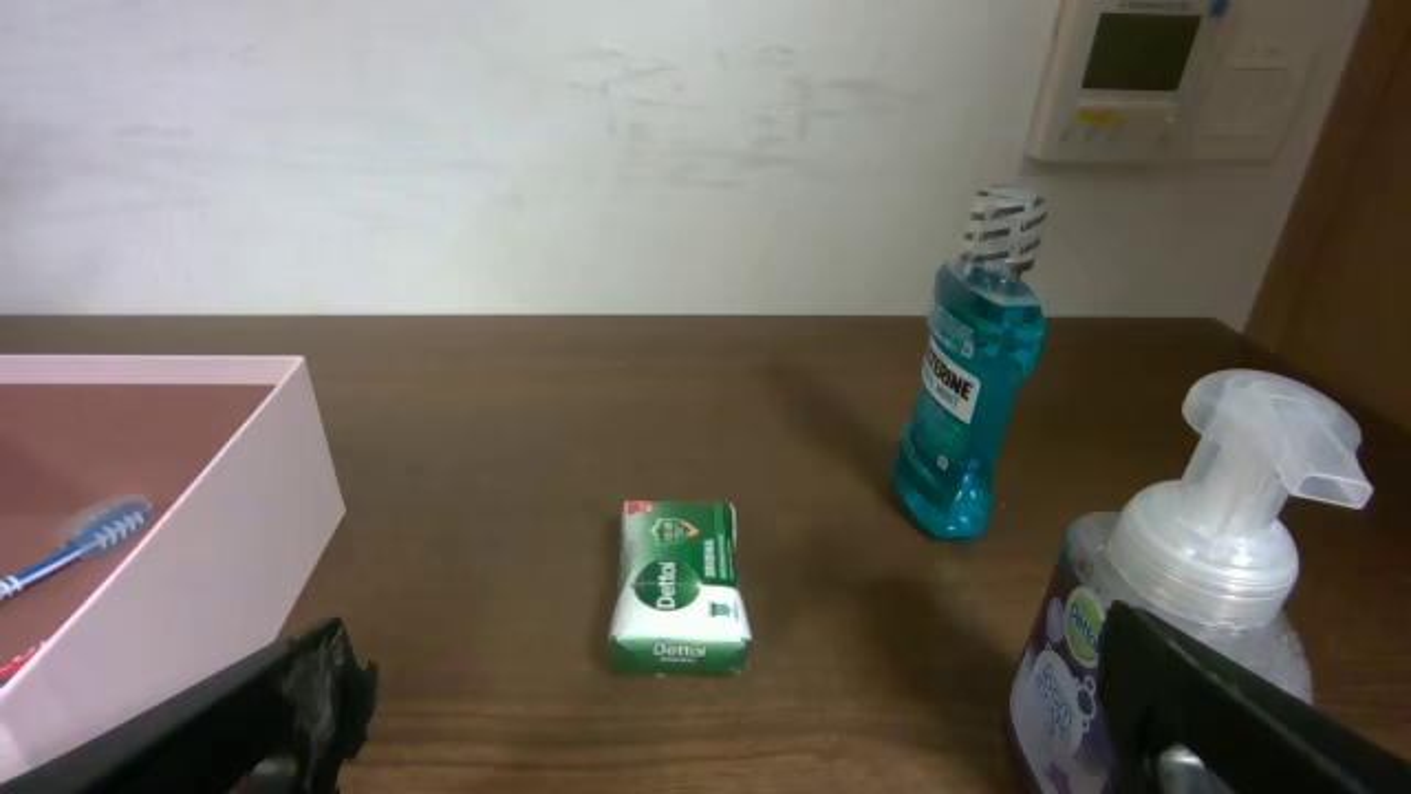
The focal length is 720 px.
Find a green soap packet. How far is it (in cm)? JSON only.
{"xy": [677, 636], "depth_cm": 28.4}
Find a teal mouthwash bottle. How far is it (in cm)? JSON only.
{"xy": [986, 316], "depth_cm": 32.8}
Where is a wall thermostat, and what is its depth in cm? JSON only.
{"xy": [1134, 56], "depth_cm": 55.0}
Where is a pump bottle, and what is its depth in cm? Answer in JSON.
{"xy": [1193, 559], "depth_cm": 19.2}
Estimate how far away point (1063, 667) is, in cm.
23.4
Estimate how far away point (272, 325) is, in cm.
58.4
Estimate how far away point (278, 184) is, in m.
0.551
